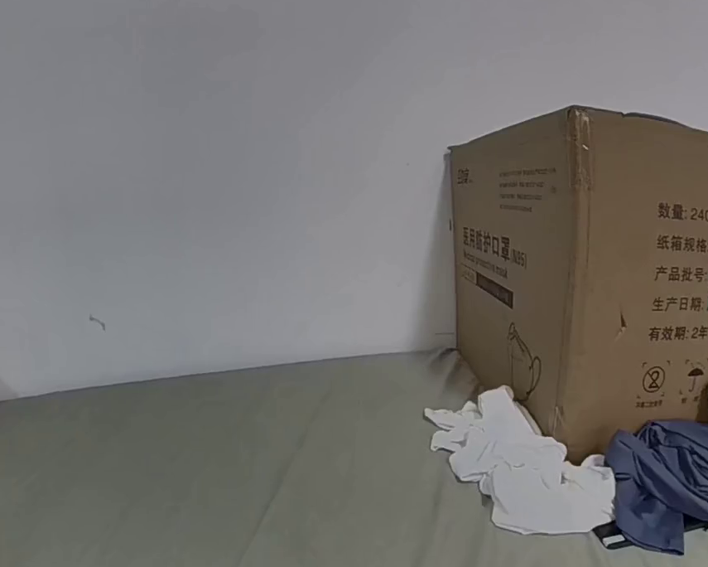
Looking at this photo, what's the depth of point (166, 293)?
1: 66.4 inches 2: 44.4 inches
2
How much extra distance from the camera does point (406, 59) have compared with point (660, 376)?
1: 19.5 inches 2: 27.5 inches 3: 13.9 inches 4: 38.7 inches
1
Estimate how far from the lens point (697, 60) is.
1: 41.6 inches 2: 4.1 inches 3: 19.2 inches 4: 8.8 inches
1
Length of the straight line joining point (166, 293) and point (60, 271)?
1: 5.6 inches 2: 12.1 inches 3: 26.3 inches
2
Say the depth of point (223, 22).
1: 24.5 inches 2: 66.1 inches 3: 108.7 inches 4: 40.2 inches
4
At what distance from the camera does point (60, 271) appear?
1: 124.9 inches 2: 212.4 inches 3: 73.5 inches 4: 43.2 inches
4
